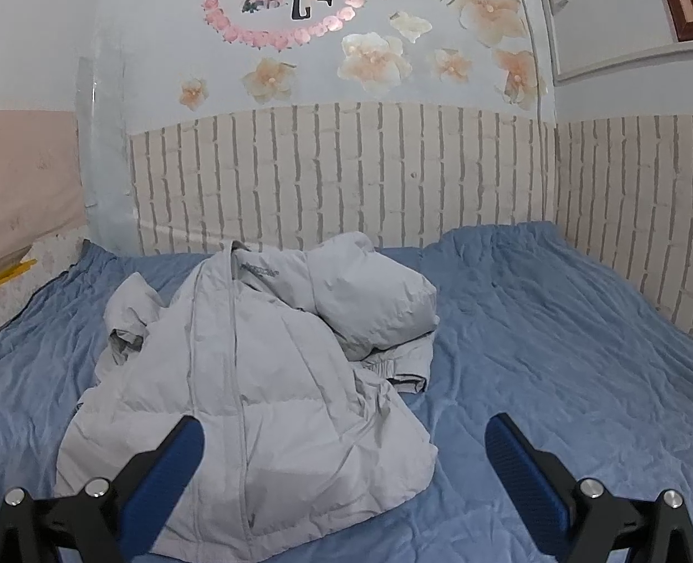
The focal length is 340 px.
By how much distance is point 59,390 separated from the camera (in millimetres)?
482

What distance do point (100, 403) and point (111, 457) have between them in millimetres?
103

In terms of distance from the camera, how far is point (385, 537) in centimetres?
28.2

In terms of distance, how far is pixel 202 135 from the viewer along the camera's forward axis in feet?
4.132

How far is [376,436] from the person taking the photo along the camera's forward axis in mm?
373

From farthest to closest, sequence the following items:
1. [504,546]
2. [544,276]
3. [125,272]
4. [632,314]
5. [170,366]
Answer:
[125,272]
[544,276]
[632,314]
[170,366]
[504,546]

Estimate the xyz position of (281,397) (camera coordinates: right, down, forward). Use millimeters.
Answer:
(-81, 143, 400)

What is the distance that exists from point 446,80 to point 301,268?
3.924 ft

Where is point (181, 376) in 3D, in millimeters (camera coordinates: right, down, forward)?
(-208, 115, 379)

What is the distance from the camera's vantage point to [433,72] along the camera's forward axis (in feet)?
3.962

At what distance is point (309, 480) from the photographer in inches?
12.21

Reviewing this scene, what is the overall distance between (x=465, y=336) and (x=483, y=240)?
68.3 cm

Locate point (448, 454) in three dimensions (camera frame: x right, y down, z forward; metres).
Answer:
(0.135, 0.221, 0.388)

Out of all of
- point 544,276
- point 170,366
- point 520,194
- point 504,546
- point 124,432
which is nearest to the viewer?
point 504,546

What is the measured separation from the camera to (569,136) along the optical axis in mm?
1172

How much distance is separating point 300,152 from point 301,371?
1091 millimetres

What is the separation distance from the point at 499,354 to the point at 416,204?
89.0cm

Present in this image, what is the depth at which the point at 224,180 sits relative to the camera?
1318 millimetres

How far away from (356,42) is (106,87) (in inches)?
46.30

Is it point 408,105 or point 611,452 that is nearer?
point 611,452

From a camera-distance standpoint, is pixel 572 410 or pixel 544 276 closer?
pixel 572 410

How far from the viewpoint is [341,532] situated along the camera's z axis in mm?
291

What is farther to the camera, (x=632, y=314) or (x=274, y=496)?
(x=632, y=314)
